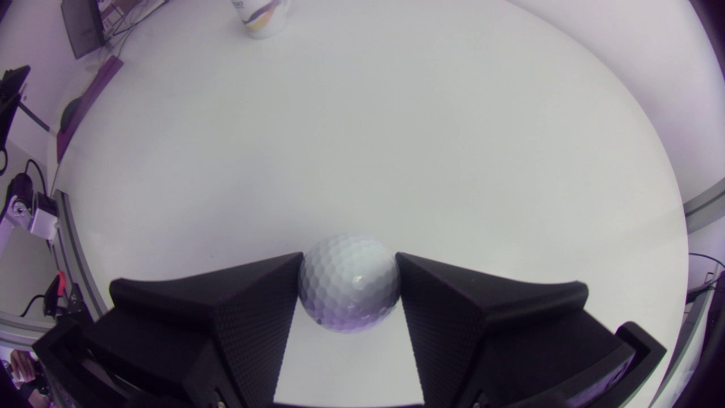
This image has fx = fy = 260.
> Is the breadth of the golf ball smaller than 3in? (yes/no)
yes
